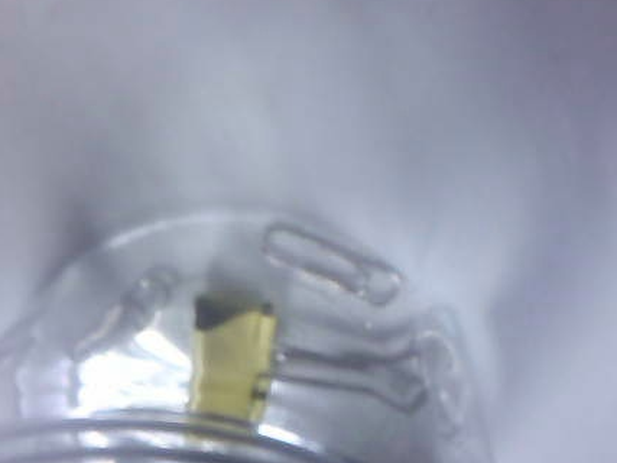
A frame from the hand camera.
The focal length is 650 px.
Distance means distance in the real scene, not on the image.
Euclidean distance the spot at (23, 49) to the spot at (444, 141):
7.4 centimetres
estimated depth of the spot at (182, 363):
13.2 centimetres
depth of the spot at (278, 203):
12.1 centimetres
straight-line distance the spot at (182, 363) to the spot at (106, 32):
6.4 centimetres
